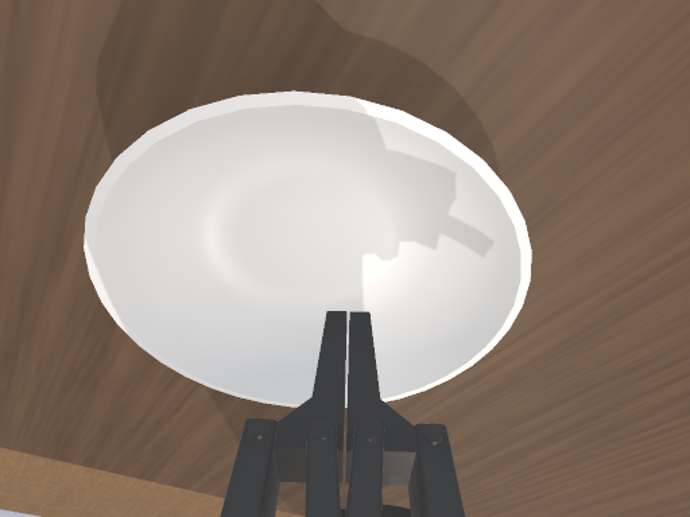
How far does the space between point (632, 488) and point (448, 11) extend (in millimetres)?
397

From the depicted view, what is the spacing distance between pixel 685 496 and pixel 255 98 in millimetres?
462

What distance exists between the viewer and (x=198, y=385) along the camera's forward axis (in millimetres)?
240

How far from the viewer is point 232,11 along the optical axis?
0.366 ft

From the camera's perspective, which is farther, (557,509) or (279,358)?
(557,509)

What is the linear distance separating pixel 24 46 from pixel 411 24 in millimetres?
109

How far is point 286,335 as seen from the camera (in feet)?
0.615

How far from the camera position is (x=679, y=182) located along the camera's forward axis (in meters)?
0.145

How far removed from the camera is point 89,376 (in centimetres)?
23.4

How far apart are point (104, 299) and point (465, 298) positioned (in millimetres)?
127

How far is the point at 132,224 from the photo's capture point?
0.131 m

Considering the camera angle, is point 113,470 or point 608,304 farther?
point 113,470

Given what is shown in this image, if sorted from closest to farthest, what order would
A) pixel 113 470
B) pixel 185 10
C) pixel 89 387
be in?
1. pixel 185 10
2. pixel 89 387
3. pixel 113 470

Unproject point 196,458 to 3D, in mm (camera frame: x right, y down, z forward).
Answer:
(-111, 149, 308)

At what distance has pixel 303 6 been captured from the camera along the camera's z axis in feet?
0.363

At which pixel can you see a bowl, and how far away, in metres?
[303,241], 0.160 metres

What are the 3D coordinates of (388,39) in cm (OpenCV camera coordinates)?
(1.2, -6.1, 11.6)

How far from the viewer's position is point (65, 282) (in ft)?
0.600
